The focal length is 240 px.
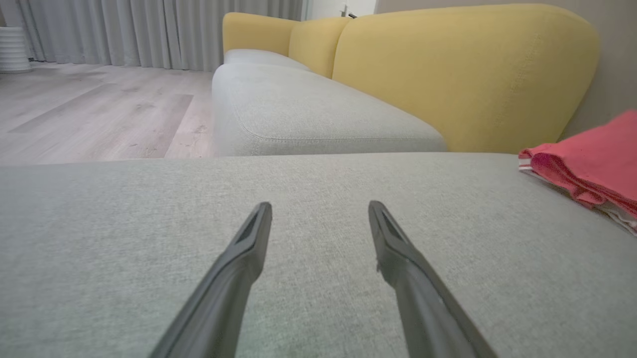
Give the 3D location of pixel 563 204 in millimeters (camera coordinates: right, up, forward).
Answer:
(277, -16, 262)

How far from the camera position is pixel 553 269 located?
163mm

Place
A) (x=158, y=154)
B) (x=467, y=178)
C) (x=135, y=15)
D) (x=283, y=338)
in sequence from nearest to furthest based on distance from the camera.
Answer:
(x=283, y=338) → (x=467, y=178) → (x=158, y=154) → (x=135, y=15)

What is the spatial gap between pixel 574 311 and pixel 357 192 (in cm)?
16.2

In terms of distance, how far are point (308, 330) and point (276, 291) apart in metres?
0.026

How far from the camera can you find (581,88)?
573mm

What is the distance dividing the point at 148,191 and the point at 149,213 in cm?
3.6

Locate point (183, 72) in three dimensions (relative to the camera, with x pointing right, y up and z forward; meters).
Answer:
(-1.536, 1.343, 2.733)

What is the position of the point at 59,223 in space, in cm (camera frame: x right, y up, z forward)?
(-16.4, -2.2, 14.7)

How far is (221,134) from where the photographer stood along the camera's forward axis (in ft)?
2.096

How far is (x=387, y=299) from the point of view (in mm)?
128

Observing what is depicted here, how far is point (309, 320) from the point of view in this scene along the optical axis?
11.4 cm

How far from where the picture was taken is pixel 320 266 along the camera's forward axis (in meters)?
0.141

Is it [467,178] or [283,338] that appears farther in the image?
[467,178]

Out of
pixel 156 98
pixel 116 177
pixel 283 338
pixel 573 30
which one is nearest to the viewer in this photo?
pixel 283 338

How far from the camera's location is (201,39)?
110.71 inches

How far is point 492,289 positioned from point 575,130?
822mm

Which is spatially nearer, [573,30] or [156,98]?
[573,30]

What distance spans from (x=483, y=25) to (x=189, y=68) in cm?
323.5

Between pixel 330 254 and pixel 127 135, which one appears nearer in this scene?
pixel 330 254

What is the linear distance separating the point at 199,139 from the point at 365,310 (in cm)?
126.4

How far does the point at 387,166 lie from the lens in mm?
296

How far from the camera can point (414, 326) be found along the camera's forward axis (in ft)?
0.210
